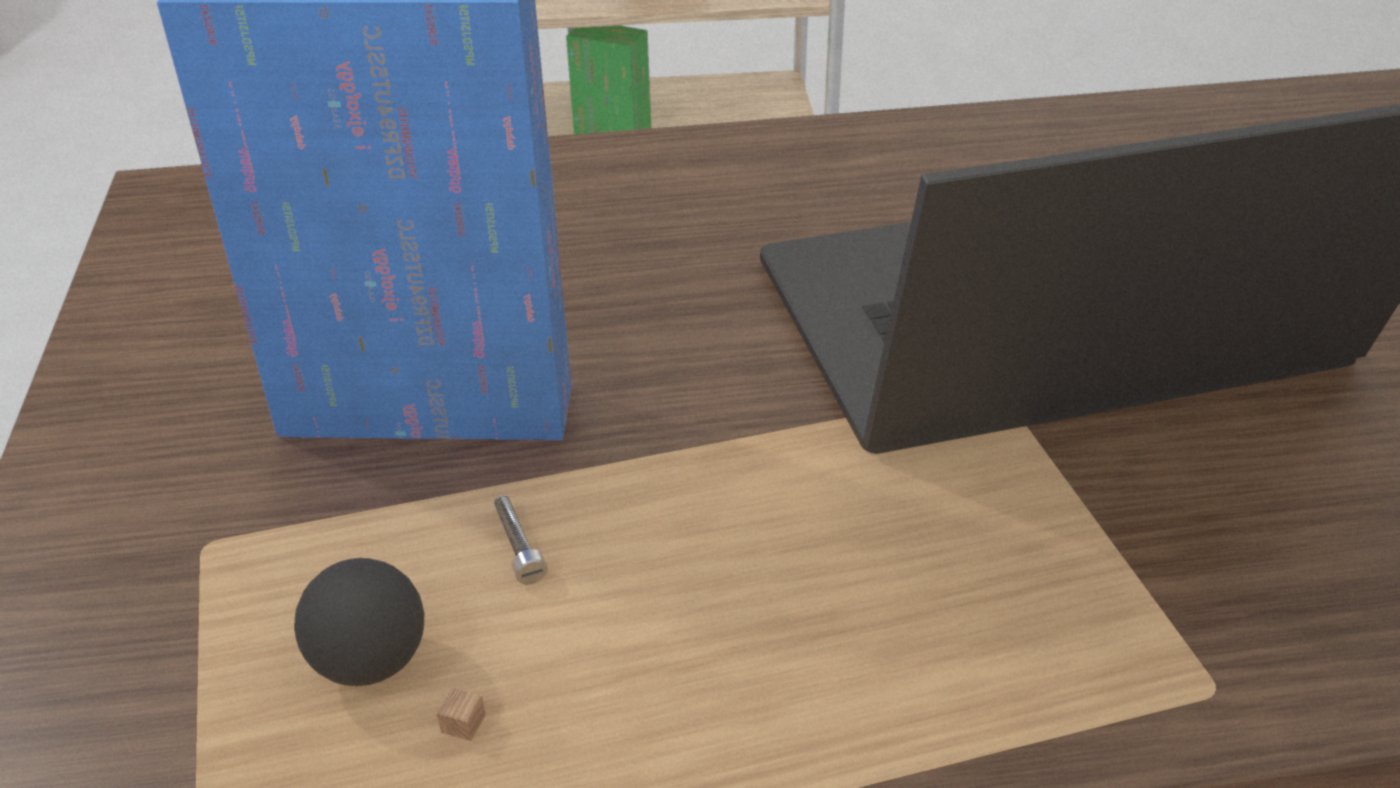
### Judge whether the ball at (x=359, y=622) lies more than 31 centimetres away from the camera. True or false?
true

### Judge whether the block at (x=461, y=714) lies more than 40 centimetres away from the camera. True or false?
true

### Judge whether the surface at (x=464, y=311) lies more than 60 centimetres away from the camera. True or false?
true

### Judge whether the laptop at (x=1105, y=279) lies more than 60 centimetres away from the camera. True or false?
true

### Judge whether the bolt at (x=526, y=557) lies more than 100 centimetres away from the camera. True or false?
false

### Judge whether the surface at (x=130, y=577) lies more than 40 centimetres away from the camera. True or false?
true

### Estimate the camera's range to the surface at (x=808, y=62). (Unit: cm) No need to be exact. Spell it out.
two hundred seventy-one centimetres

